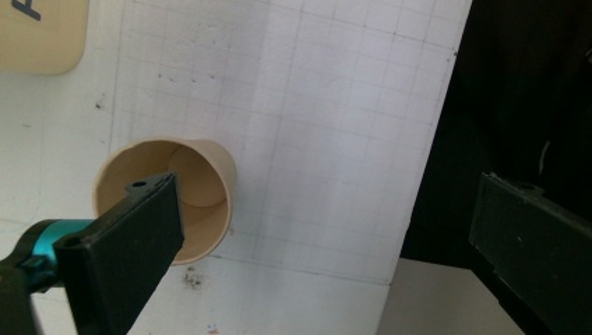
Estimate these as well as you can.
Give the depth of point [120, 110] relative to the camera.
About 0.225 m.
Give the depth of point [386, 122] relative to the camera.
About 0.236 m.
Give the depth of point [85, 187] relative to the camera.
About 0.233 m.
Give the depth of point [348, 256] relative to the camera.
About 0.253 m.
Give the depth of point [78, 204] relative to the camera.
About 0.235 m.
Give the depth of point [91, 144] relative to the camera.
About 0.228 m.
